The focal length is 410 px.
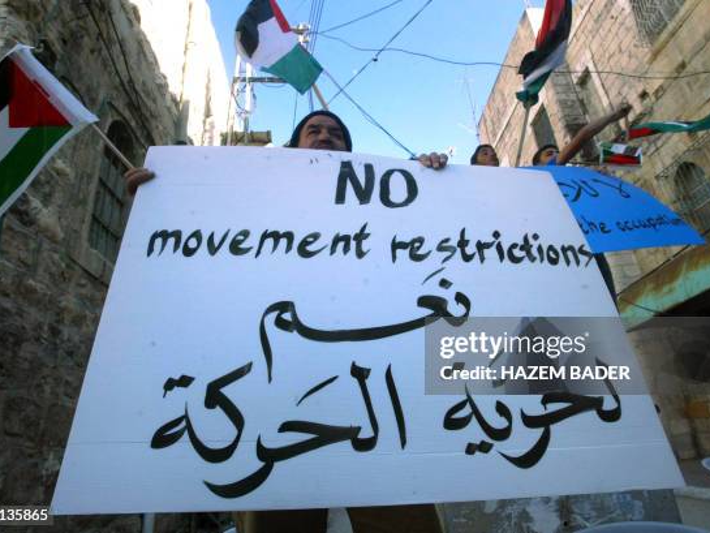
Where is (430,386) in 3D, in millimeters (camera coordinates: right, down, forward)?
(236, 376, 1291)

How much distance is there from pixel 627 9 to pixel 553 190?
8.34 m

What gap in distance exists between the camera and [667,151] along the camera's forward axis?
22.9 feet

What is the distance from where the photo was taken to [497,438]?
4.03 ft

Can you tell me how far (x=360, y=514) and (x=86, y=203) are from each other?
10.5ft

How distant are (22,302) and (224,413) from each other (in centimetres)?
217

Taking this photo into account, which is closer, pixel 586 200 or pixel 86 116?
pixel 86 116

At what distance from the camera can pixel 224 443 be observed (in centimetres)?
115

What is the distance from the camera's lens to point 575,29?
9386 millimetres

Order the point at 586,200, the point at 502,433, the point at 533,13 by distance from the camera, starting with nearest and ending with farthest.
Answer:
the point at 502,433 < the point at 586,200 < the point at 533,13

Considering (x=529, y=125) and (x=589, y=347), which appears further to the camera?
(x=529, y=125)

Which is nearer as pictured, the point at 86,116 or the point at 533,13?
the point at 86,116

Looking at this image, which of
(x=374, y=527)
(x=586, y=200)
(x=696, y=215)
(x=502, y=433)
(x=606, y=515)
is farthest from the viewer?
(x=696, y=215)

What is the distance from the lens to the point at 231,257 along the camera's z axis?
1.47 m

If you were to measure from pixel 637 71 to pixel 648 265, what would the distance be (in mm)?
3513

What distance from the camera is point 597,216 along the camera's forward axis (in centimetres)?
256

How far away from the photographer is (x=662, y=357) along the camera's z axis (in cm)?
744

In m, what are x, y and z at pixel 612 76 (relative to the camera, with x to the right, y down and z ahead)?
(5.09, -3.75, 8.16)

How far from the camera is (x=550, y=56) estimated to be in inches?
112

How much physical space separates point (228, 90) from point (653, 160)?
354 inches

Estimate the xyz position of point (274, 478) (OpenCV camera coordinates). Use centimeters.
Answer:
(-22, 58, 112)

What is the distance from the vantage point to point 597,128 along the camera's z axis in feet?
8.77

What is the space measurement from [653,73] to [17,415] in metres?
9.42
